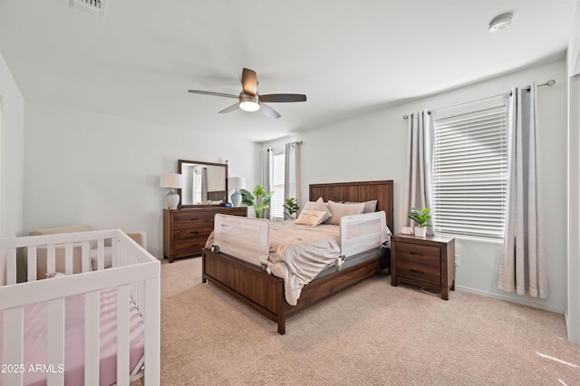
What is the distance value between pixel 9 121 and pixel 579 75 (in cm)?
534

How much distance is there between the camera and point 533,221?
2.40 meters

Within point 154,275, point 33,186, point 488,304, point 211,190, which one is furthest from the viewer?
point 211,190

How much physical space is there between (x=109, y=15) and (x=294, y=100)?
164 centimetres

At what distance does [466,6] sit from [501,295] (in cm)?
291

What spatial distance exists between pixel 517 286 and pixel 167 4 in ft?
13.3

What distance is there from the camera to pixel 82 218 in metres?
3.71

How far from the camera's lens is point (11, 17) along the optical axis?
174 cm

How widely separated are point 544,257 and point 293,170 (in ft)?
12.9

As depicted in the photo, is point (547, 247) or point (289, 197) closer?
point (547, 247)

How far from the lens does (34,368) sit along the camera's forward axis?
0.88 metres

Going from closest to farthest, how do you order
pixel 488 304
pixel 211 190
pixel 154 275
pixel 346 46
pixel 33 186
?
pixel 154 275 < pixel 346 46 < pixel 488 304 < pixel 33 186 < pixel 211 190

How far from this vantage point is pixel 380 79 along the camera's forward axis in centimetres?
275

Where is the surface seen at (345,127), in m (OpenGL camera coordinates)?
(1.01, 1.19, -4.27)

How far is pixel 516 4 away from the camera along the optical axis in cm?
169

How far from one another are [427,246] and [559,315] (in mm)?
1239

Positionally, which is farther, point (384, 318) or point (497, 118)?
point (497, 118)

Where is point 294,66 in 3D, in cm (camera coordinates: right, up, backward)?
(5, 131, -245)

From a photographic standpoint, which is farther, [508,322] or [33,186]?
[33,186]

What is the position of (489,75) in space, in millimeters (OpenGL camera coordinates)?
(2264, 1329, -2674)

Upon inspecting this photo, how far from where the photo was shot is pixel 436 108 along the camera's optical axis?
3.19 meters

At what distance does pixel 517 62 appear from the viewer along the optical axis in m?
2.42

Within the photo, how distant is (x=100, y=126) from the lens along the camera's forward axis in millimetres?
3859
